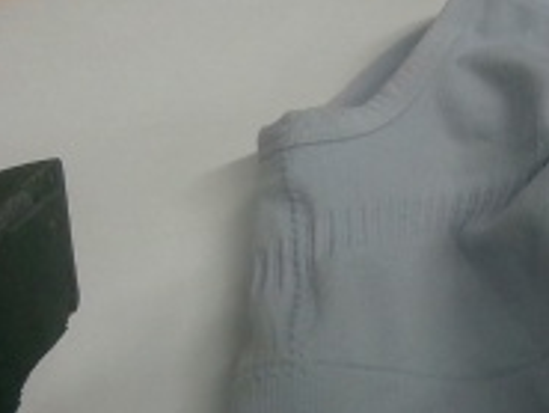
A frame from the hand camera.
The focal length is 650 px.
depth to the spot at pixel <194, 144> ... 11.1 inches.
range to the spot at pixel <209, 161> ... 10.8 inches.
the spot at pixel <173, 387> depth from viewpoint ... 8.4 inches.
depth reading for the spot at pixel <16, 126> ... 11.0 inches.
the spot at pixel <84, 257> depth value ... 9.5 inches.
